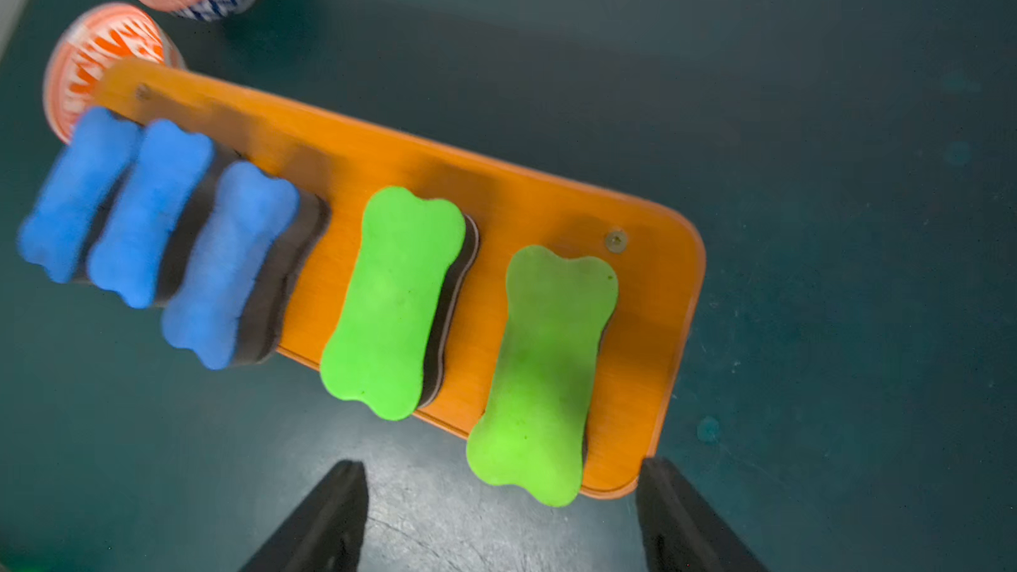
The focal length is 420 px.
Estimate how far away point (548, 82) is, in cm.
32.5
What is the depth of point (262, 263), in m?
0.163
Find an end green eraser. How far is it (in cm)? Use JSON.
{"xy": [541, 378], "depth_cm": 13.3}
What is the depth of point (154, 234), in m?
0.172
